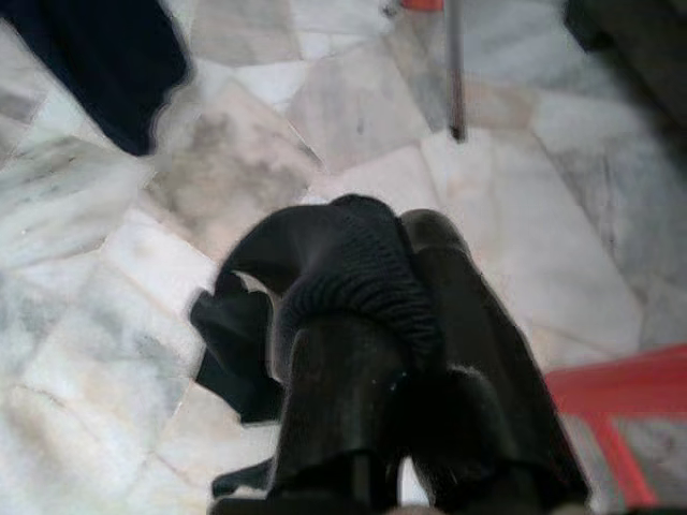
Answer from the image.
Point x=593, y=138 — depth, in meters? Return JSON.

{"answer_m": 0.876}

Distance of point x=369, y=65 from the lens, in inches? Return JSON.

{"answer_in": 38.6}

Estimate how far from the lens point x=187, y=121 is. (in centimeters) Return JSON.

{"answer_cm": 94.1}

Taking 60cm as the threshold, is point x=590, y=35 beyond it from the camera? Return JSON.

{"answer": true}

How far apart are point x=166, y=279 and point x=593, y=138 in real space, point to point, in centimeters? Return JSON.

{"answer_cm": 87.2}

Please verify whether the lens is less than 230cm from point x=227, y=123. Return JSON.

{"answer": true}

